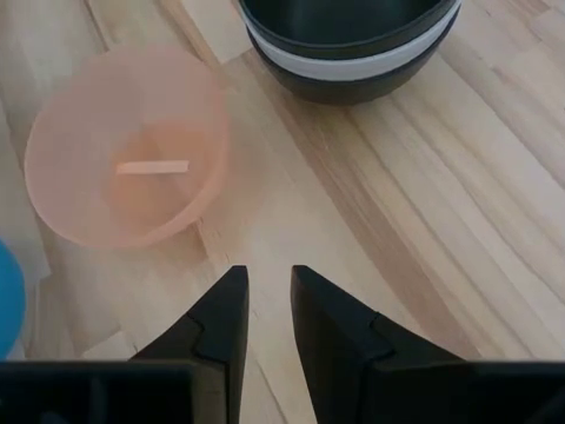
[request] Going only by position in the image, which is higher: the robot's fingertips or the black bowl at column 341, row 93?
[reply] The black bowl at column 341, row 93
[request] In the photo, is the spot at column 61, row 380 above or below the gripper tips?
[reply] Below
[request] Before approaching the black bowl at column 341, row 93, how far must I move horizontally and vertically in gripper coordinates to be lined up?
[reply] 6.1 centimeters to the right, 4.1 centimeters up
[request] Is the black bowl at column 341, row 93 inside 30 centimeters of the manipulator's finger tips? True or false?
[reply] True
